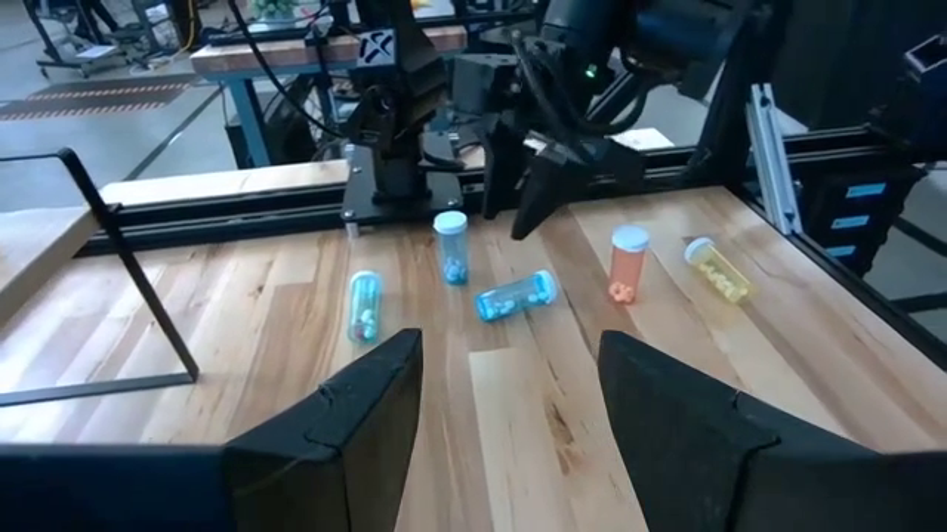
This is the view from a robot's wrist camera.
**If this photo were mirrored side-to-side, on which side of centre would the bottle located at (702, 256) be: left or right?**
left

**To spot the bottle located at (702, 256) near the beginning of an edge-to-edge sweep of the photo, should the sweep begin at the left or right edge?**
right

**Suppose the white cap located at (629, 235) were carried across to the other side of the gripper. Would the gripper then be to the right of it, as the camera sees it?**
yes

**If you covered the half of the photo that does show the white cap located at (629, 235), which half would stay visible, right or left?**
left

